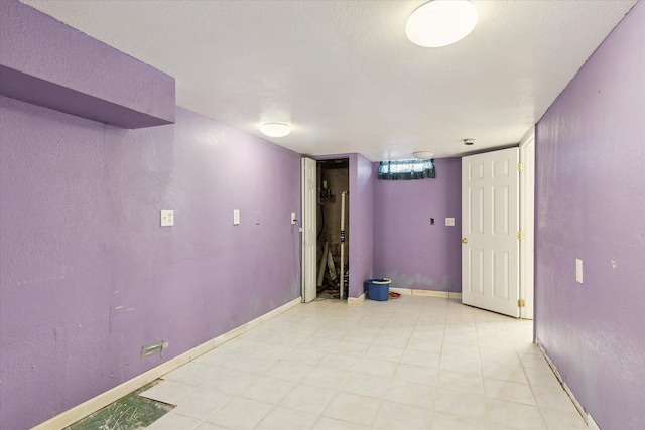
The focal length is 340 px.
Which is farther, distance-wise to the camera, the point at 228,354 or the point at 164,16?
the point at 228,354

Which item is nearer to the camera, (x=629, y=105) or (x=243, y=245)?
(x=629, y=105)

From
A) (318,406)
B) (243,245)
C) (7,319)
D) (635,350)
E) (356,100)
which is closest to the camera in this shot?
(635,350)

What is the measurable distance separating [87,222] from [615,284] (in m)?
2.79

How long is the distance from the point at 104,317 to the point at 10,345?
48 cm

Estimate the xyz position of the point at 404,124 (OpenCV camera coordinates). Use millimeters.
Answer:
(766, -846, 3195)

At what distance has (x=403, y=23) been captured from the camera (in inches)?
59.9

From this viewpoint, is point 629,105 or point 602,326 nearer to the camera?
point 629,105

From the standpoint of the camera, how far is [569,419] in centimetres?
198

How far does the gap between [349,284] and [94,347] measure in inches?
124

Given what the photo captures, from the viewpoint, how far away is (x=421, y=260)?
518 cm

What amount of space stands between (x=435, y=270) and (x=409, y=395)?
10.1 feet

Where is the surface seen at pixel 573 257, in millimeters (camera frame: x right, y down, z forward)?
(1553, 261, 2115)

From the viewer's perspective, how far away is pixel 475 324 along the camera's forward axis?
3.76 meters

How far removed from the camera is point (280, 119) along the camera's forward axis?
3008 millimetres

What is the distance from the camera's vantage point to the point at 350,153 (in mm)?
4664

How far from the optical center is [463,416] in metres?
2.02

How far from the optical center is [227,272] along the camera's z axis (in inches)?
128

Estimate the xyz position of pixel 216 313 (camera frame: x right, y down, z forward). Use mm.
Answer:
(-963, 894, 3102)

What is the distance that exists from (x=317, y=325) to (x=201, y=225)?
1689mm

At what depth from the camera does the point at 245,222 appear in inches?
139

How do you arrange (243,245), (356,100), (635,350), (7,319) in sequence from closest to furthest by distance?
(635,350) < (7,319) < (356,100) < (243,245)

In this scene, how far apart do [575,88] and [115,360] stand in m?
3.34
